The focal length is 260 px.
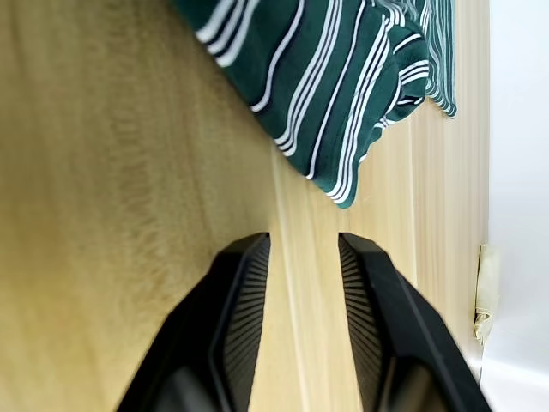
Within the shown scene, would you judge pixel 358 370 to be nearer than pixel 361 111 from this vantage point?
Yes

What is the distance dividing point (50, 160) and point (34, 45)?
2.9 centimetres

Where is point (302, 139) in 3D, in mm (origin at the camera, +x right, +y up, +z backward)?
(11, 38, -122)

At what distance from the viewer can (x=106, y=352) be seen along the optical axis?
80mm

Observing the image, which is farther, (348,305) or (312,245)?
(312,245)

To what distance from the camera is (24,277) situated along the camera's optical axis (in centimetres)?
6.6

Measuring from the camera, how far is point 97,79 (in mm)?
73

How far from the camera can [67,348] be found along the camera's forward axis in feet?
0.24

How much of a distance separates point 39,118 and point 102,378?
76 millimetres

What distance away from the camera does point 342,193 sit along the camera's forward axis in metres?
0.15

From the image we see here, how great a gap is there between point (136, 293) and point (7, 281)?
3.1cm

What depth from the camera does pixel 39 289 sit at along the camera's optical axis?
2.70 inches

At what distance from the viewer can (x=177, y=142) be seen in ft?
0.28

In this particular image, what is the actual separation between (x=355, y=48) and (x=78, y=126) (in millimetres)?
131

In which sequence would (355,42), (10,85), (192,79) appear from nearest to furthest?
(10,85)
(192,79)
(355,42)

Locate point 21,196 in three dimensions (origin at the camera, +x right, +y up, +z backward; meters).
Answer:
(-0.065, 0.006, -0.065)

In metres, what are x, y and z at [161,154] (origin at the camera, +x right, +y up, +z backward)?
(-0.037, 0.021, -0.083)

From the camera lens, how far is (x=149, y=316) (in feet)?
0.28

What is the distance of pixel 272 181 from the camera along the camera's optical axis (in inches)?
4.69

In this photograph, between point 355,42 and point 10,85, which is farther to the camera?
point 355,42

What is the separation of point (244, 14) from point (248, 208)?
0.07 metres

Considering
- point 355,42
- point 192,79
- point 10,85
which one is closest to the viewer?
point 10,85

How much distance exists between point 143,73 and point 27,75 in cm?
2.8
